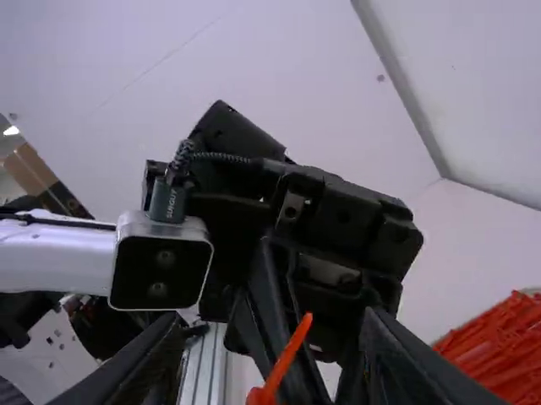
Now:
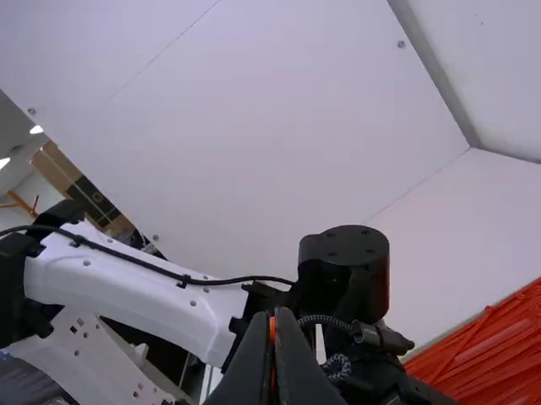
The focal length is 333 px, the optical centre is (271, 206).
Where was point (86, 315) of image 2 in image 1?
[63, 325]
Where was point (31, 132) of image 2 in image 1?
[5, 133]
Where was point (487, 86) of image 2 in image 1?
[457, 124]
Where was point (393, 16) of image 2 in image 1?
[375, 53]
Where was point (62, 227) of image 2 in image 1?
moved
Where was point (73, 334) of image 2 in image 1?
[49, 345]
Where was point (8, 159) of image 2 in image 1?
out of view
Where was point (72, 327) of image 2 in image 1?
[48, 338]
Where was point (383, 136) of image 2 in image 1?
[361, 163]
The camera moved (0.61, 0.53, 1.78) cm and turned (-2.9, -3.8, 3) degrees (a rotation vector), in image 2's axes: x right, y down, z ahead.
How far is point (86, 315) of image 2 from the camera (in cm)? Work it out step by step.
Match in image 1: (63, 325)
Lens distortion: small
Without the rotation = (63, 325) rotated by (2.9, 3.8, -3) degrees = (101, 312)
Parallax in x = 101 − 86 = 15 px
Pixels from centre = 101 − 271 = -170 px
Depth = (focal length × move right − pixels from centre × move ahead) / parallax = (333 × 0.61 − (-170) × 1.78) / 15 = (203.13 − (-302.6)) / 15 = 505.73 / 15 = 33.7 cm
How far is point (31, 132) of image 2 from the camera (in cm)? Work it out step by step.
Match in image 1: (5, 133)
Lens distortion: small
Without the rotation = (5, 133) rotated by (2.9, 3.8, -3) degrees = (33, 132)
Parallax in x = 33 − 31 = 2 px, too small to triangulate
Depth by eye ≈ 246.2 cm
